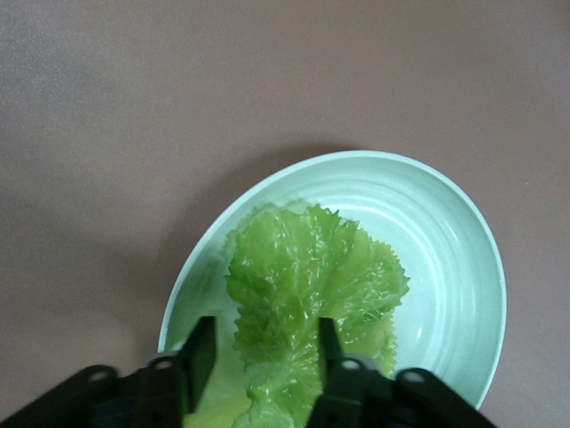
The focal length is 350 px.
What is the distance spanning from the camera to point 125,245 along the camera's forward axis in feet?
0.539

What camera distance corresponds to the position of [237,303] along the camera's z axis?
0.566ft

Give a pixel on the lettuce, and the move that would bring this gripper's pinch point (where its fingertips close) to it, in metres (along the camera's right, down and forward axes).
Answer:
(307, 293), offset (0.020, -0.026, 0.000)

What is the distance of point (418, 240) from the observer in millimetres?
201

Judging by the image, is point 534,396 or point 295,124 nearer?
point 295,124

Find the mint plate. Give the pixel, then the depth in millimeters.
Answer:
(454, 259), 206 millimeters

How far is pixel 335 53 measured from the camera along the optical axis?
0.185 meters

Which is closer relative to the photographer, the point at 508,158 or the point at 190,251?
the point at 190,251

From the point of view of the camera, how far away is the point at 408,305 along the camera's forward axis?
0.681 ft

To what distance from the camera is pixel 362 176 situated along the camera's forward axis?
0.582ft

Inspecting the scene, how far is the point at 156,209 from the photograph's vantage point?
0.167 metres

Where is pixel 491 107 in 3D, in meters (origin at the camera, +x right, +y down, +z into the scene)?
(0.131, -0.071, 0.221)

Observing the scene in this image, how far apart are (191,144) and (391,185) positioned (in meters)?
0.105

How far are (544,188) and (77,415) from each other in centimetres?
29.3

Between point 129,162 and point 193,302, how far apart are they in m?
0.072

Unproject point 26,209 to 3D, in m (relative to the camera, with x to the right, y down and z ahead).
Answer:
(-0.115, -0.004, 0.150)

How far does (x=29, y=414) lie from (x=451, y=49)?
0.255m

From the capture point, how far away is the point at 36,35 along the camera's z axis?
5.69 inches
